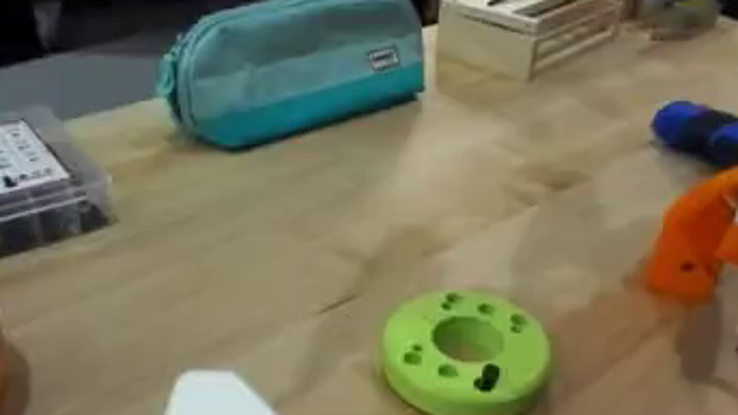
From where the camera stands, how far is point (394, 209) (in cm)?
55.2

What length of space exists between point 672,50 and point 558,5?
14.7cm

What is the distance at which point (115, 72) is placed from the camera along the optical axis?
4.195 feet

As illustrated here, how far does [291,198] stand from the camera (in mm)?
560

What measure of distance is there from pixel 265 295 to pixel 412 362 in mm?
110

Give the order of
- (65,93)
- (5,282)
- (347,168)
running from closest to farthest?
(5,282) → (347,168) → (65,93)

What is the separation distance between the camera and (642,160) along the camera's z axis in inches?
25.02

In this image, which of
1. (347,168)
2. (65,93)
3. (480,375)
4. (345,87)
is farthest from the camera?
(65,93)

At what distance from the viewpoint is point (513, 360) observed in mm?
391

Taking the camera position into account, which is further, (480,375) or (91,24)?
(91,24)

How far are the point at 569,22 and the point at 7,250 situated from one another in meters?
0.570

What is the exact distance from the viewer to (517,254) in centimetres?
51.0

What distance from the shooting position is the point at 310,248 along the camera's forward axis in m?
0.507

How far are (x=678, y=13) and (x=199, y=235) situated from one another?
65.5 cm

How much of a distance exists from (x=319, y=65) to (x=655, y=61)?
394mm

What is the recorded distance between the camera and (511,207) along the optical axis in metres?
0.562

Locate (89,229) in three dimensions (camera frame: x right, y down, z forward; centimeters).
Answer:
(-18.1, 1.4, 51.2)

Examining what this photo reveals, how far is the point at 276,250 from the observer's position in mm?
503

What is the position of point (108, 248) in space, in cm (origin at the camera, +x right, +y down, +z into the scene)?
(-16.4, 2.6, 49.6)

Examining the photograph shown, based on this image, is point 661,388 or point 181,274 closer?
point 661,388

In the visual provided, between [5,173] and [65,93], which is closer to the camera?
[5,173]

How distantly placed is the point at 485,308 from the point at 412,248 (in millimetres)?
96

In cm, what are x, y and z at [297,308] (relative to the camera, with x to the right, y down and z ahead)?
(-4.1, 5.9, 45.1)
